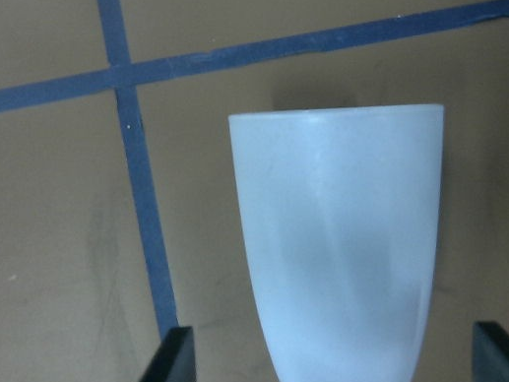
[INFO] the cup alignment move from the tool axis: 0.4 centimeters right, 5.1 centimeters up
